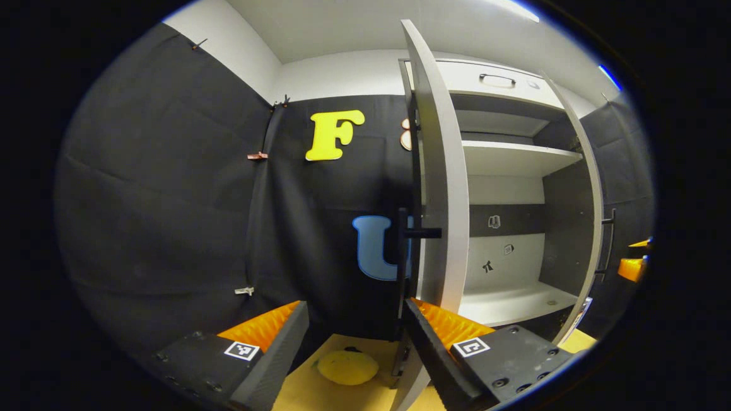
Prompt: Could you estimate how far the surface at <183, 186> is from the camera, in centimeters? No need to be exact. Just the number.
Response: 47

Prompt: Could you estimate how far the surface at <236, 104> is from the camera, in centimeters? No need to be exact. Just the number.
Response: 68

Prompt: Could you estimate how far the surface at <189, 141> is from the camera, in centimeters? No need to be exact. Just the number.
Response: 47

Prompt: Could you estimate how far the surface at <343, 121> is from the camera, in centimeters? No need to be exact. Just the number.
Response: 113

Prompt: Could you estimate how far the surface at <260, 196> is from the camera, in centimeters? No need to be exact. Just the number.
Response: 87

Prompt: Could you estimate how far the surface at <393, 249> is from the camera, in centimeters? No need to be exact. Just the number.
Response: 101

